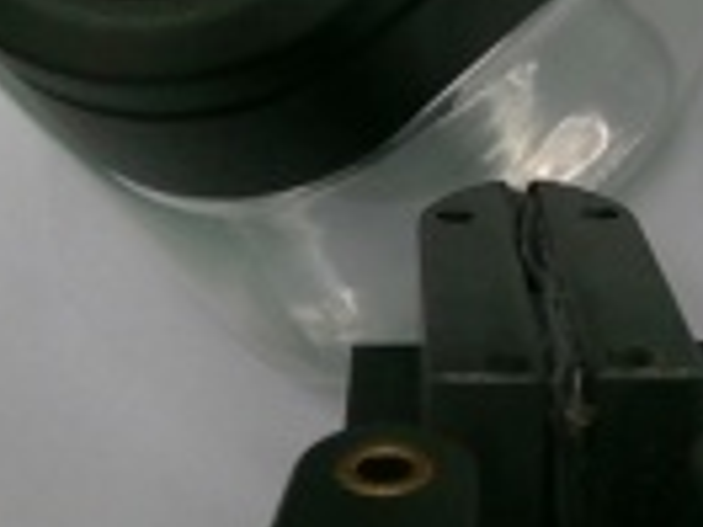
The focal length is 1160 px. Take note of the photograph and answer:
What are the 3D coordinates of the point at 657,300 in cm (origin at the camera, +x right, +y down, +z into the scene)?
(2.3, 0.3, 8.6)

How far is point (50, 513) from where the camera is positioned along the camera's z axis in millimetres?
148

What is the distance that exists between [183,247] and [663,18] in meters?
0.07

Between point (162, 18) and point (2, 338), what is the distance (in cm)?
9.0

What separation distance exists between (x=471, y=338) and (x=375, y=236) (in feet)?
0.22

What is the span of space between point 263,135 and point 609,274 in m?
0.03

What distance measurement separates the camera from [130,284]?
6.15 inches

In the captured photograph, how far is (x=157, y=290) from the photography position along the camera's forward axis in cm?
15.5

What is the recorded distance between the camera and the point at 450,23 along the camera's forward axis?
0.09 metres

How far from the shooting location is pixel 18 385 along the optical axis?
0.15 meters

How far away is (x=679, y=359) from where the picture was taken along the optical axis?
3.08 inches

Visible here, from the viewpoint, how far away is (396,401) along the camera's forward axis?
88 millimetres

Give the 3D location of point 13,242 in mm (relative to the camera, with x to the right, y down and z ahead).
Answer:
(-46, -3, 161)

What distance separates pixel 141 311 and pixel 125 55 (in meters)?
0.08

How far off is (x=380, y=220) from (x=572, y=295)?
6.6cm

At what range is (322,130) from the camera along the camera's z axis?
89mm

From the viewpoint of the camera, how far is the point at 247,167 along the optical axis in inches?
3.57

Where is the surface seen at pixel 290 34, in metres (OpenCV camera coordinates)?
(-0.004, -0.016, 0.078)
